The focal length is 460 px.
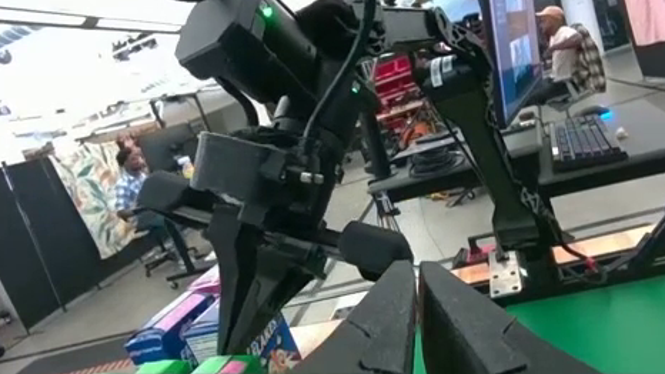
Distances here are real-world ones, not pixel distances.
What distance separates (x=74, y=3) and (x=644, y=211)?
415.7cm

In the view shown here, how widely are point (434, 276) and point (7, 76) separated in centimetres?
600.1

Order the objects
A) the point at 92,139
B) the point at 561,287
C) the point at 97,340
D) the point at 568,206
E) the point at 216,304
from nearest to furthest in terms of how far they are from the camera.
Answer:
the point at 216,304
the point at 561,287
the point at 568,206
the point at 97,340
the point at 92,139

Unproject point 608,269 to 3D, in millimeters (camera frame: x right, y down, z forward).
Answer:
(415, 123, 654)

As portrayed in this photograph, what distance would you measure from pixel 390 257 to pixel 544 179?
3.008 ft

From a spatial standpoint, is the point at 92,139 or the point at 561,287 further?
the point at 92,139

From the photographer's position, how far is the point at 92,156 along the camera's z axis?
5.528 m

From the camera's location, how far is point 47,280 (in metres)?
4.981

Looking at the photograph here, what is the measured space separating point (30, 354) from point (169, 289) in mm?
1174

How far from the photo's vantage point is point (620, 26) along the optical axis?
17.543 ft

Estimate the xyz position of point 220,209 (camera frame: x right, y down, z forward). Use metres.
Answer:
(-0.071, 0.014, 0.304)

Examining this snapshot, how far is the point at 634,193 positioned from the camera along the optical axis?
2.981 meters

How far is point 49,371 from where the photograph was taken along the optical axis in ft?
11.580

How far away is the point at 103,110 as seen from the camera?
5.439 meters

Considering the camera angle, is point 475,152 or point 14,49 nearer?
point 475,152

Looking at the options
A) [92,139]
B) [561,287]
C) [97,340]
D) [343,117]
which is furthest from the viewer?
[92,139]

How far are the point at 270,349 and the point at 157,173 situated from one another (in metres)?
0.166

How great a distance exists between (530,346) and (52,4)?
13.356 ft

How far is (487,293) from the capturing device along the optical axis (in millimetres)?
751

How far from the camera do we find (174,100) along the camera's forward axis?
18.014ft

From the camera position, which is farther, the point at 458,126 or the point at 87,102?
the point at 87,102

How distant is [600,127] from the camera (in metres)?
1.180

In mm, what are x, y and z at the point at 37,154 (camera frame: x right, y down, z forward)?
(-3079, -333, 5123)
